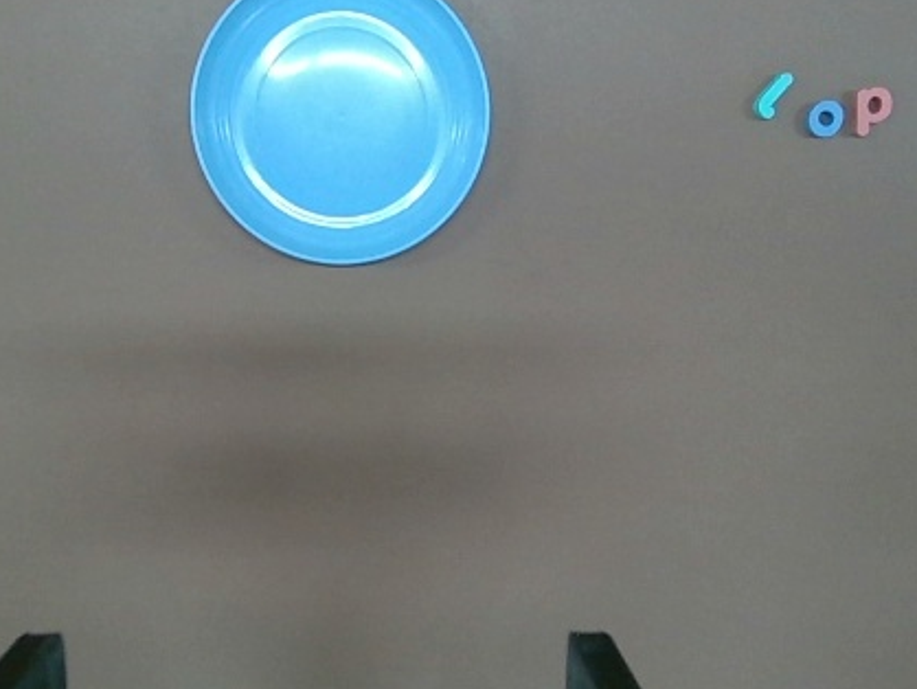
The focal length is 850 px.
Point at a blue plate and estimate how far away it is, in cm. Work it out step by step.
Position in the image: (338, 88)
Edges: (191, 111), (488, 111)
Apparent size = 488 - 191 = 297 px
Actual size ≈ 19.6 cm
Distance from the camera = focal length · actual size / apparent size = 850 · 19.6 / 297 = 56.1 cm
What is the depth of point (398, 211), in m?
0.589
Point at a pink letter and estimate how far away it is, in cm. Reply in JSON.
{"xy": [872, 102], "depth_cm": 59.6}
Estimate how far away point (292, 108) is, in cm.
57.5
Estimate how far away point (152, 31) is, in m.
0.569
